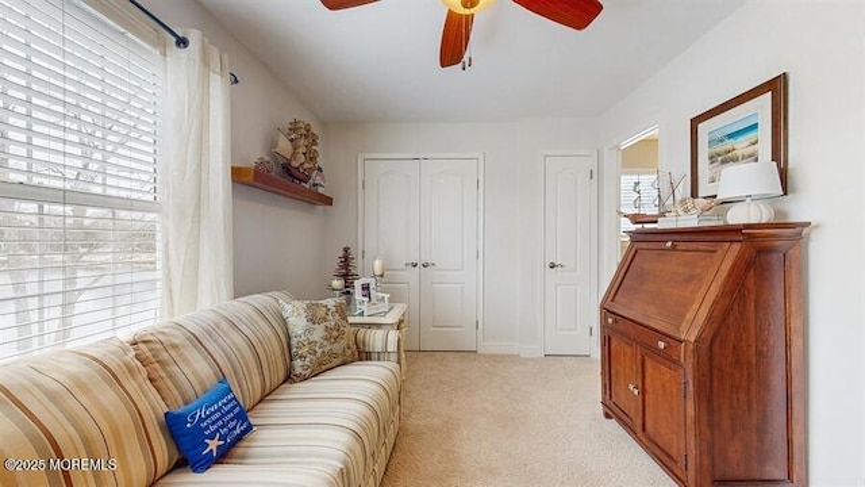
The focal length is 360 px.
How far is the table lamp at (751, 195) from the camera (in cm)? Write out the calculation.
Edges: (717, 193), (783, 193)
True size ≈ 29.9 cm
Size in pixels = 783 - 717 = 66 px
Distance = focal length × true size / size in pixels = 360 × 29.9 / 66 = 163.1 cm
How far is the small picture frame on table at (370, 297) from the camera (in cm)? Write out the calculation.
Edges: (371, 277), (371, 316)
True size ≈ 28.4 cm
Size in pixels = 316 - 277 = 39 px
Distance = focal length × true size / size in pixels = 360 × 28.4 / 39 = 262.2 cm
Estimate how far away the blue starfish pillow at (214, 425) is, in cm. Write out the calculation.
Edges: (177, 450), (244, 408)
True size ≈ 26.5 cm
Size in pixels = √((244 - 177)² + (450 - 408)²) = 79 px
Distance = focal length × true size / size in pixels = 360 × 26.5 / 79 = 120.8 cm
